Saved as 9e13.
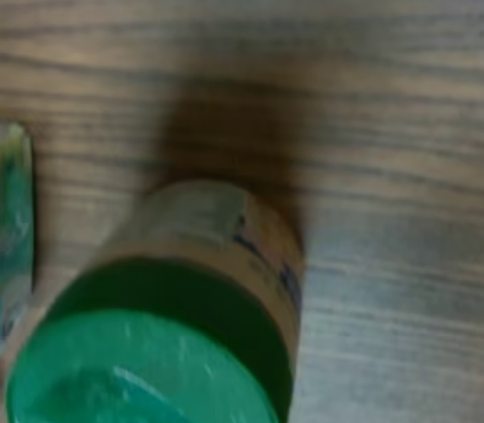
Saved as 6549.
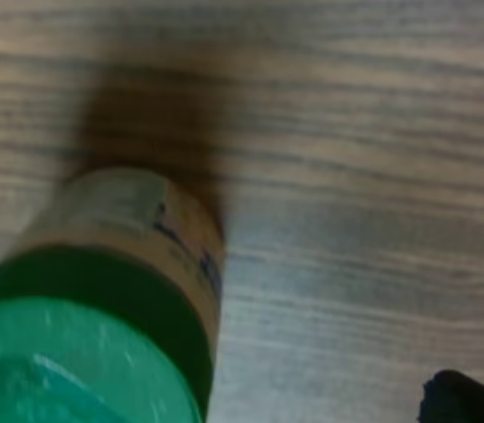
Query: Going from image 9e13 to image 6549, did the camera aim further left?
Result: no
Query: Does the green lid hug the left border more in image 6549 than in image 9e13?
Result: yes
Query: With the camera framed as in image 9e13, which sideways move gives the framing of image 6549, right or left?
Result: right
